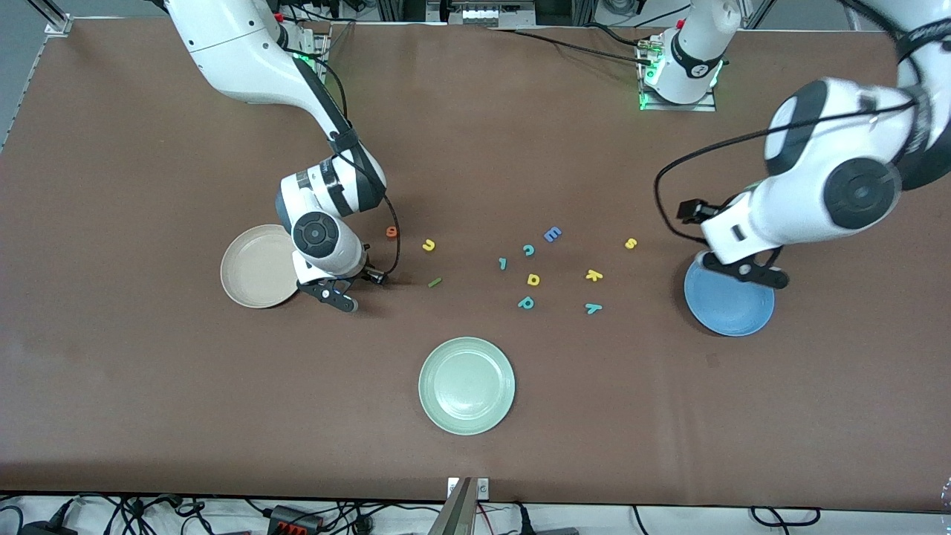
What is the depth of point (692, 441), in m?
0.99
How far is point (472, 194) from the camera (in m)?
1.18
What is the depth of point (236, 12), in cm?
63.6
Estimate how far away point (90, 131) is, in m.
1.24
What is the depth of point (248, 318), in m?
1.08
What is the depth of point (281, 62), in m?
0.69
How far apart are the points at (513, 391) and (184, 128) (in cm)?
105.2
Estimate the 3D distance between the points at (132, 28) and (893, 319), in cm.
204.2
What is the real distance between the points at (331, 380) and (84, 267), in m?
0.65
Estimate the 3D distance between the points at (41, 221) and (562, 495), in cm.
134.5
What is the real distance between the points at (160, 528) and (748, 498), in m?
1.16
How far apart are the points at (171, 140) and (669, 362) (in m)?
1.31
